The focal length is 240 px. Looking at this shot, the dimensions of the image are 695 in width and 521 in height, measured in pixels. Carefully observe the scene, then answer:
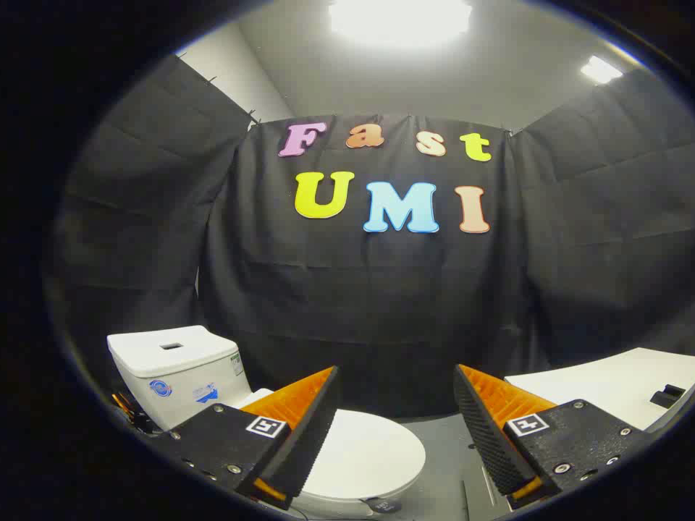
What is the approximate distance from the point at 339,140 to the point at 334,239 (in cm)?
71.5

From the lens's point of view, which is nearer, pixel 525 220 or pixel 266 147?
pixel 525 220

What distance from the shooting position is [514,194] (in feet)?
3.420

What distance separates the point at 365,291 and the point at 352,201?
51.7 cm

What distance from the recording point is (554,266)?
75.9 cm

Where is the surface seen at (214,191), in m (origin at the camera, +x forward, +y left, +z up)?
(1.205, 0.814, 0.465)

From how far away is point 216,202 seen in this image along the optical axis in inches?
47.87

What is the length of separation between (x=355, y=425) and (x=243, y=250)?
105.7 cm

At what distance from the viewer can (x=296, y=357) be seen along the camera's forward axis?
3.491 ft

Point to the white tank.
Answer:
(176, 372)

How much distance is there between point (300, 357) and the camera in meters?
1.063

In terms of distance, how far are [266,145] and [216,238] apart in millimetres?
699

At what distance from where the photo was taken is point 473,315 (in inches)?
40.20

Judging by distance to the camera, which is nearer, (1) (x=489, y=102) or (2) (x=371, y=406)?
(2) (x=371, y=406)

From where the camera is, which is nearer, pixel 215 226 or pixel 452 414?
pixel 452 414

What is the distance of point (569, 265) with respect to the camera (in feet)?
2.220

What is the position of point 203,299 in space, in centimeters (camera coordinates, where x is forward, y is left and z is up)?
(113.3, 81.4, -23.1)

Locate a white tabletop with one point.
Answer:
(614, 387)

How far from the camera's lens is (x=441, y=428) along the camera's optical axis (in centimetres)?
80.1
